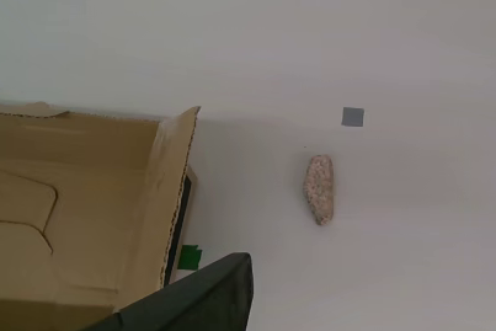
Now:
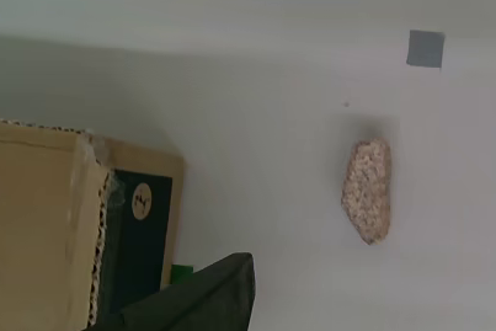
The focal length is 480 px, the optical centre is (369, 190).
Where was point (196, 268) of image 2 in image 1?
[199, 247]
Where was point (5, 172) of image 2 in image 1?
[70, 185]
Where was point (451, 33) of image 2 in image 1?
[368, 109]
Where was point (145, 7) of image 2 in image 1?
[178, 93]
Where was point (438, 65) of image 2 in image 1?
[361, 126]
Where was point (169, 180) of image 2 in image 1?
[189, 187]
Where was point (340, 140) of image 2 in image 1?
[301, 166]
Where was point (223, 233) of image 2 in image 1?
[220, 223]
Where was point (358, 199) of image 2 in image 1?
[313, 187]
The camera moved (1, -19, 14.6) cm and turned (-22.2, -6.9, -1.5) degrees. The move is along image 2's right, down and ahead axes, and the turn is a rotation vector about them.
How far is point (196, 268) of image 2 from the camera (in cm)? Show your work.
In image 1: (199, 247)
Lens distortion: small
Corrected for the turn = (199, 247) rotated by (22.2, 6.9, 1.5) degrees = (259, 55)
Parallax in y = 55 - 268 = -213 px
Pixels from centre = 55 - 190 = -135 px
Depth = (focal length * move down - pixels from centre * move ahead) / parallax = (480 * (-19) - (-135) * 14.6) / (-213) = (-9120 - (-1971)) / (-213) = -7149 / (-213) = 33.6 cm
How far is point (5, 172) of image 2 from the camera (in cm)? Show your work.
In image 1: (70, 185)
Lens distortion: too large to triangulate
Depth by eye ~ 33.2 cm
